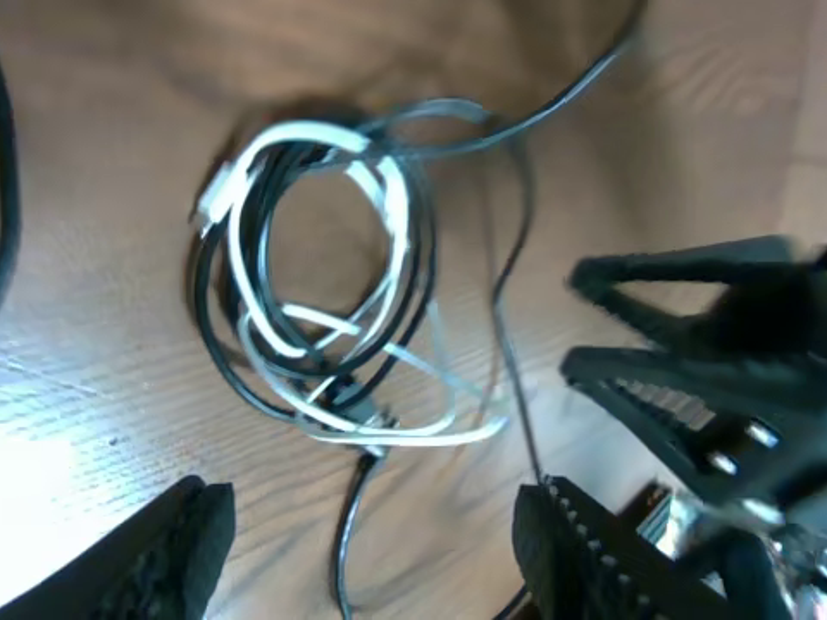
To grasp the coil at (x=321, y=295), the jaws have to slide left.
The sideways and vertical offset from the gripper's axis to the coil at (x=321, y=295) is 2.3 cm to the left and 2.7 cm down.
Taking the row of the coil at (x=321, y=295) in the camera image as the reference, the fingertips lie below it.
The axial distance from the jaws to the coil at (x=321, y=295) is 14.7 cm.
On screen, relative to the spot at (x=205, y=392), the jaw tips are lower.
